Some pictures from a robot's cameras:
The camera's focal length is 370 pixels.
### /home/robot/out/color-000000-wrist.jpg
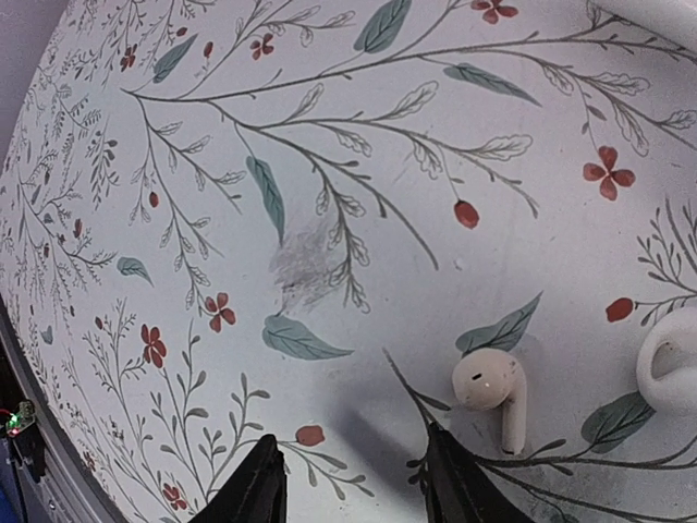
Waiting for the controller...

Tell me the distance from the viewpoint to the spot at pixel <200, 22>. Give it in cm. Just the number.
14.4

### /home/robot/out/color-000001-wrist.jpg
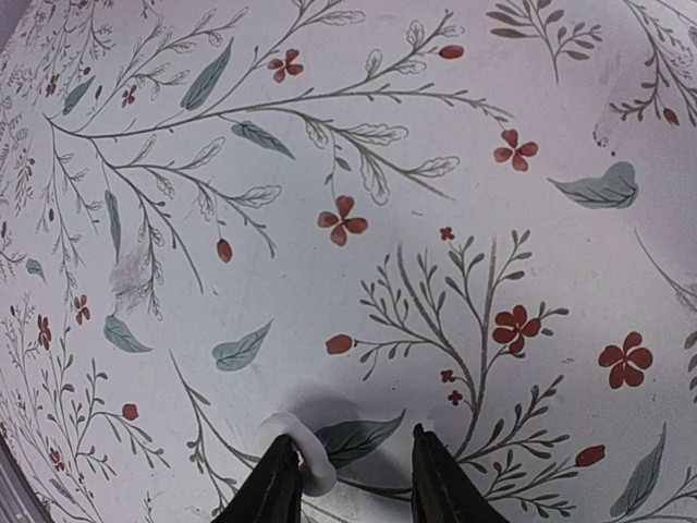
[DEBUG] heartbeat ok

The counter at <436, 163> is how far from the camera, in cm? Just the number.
10.2

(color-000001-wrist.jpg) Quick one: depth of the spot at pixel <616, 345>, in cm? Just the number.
8.3

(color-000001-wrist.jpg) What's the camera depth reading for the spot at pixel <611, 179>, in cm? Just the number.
8.6

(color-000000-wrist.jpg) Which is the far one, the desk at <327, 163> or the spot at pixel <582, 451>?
desk at <327, 163>

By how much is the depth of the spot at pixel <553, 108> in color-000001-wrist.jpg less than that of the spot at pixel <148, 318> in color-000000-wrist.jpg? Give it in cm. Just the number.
5.4

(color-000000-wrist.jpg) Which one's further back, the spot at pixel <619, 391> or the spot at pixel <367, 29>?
spot at pixel <367, 29>

